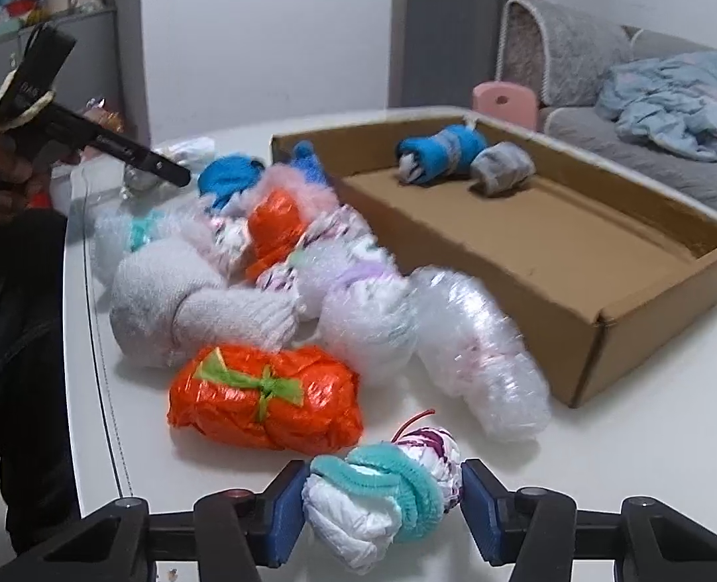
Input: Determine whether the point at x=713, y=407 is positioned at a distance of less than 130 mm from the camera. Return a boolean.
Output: False
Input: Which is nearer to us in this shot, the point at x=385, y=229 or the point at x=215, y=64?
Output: The point at x=385, y=229
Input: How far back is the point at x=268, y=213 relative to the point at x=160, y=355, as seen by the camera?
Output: 58 mm
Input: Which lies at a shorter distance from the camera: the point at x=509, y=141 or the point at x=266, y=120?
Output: The point at x=509, y=141
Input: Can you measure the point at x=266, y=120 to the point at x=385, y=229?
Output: 1363 mm
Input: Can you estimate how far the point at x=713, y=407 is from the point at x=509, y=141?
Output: 346 mm
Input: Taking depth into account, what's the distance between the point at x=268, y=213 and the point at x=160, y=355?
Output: 100 mm
